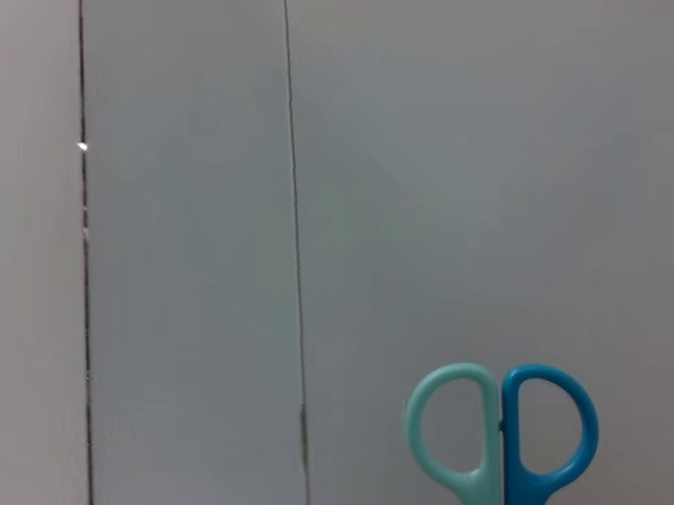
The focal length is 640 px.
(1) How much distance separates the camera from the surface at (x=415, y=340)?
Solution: 17.7in.
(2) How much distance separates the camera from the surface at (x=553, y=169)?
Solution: 14.9in.
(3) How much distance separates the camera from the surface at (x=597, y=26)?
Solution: 14.2in.
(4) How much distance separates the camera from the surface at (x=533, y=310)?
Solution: 15.3in.
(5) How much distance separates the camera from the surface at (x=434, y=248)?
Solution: 17.2in.
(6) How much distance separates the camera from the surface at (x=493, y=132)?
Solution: 16.0in.
